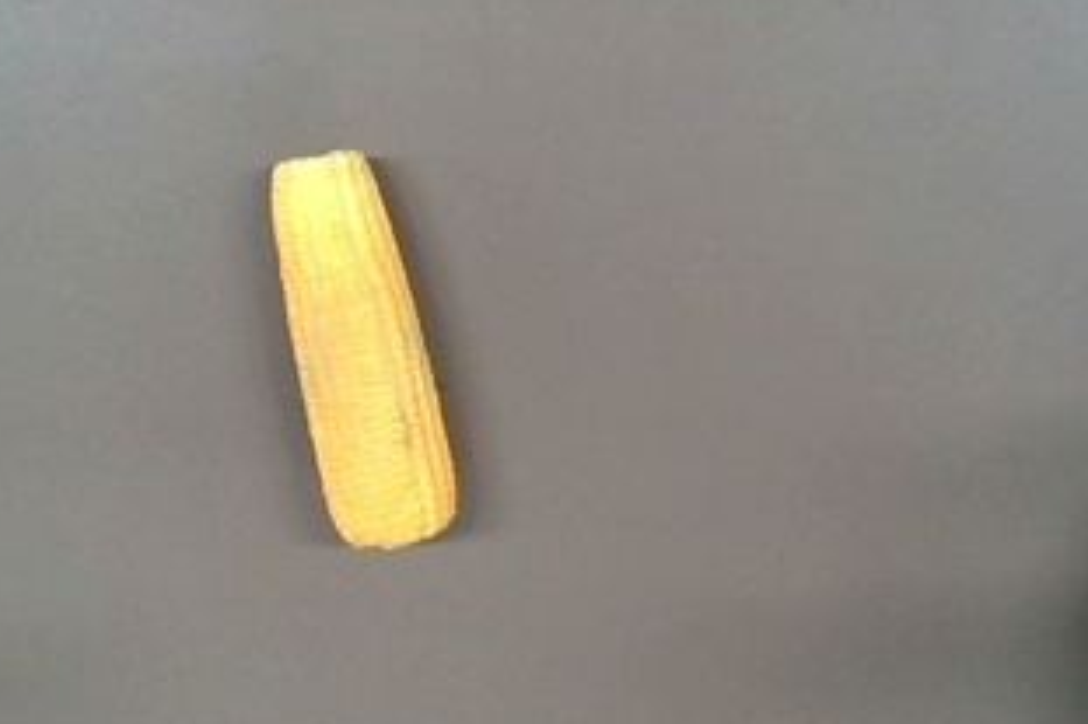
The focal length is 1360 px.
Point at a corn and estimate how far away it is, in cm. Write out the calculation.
Pixel: (351, 313)
Endpoints: (318, 157), (402, 543)
Apparent span = √((402 - 318)² + (543 - 157)²) = 395 px
Physical span ≈ 15.0 cm
Distance = focal length × physical span / apparent span = 1360 × 15.0 / 395 = 51.6 cm
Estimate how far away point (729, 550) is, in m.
0.563
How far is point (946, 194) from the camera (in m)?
0.539
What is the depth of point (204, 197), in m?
0.539
